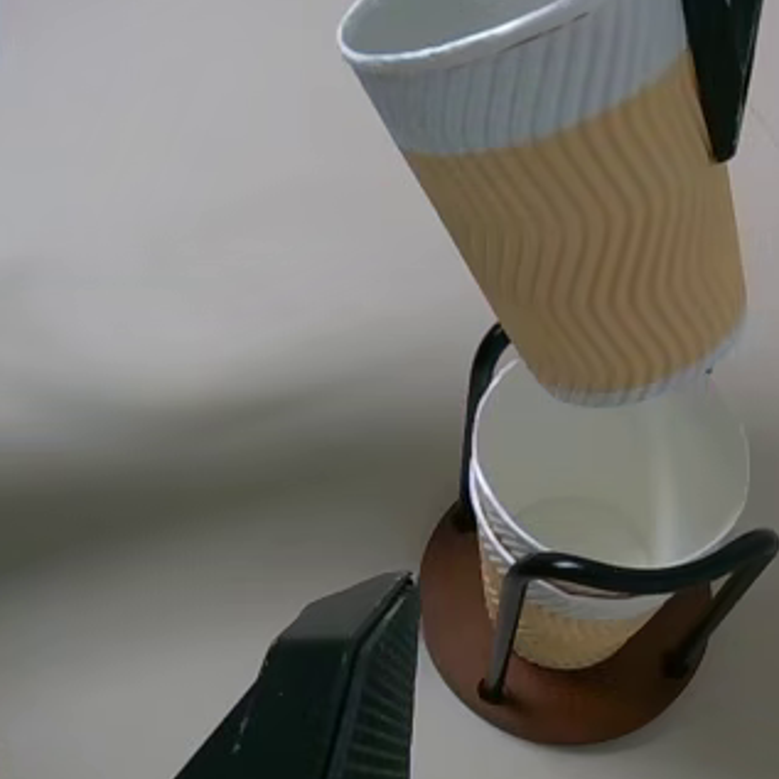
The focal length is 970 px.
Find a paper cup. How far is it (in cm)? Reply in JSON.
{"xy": [529, 84], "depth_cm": 15.2}
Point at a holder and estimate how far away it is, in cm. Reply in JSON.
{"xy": [541, 704], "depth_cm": 31.6}
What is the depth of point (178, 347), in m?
0.382
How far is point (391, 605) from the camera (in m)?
0.091
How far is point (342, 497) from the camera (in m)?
0.356
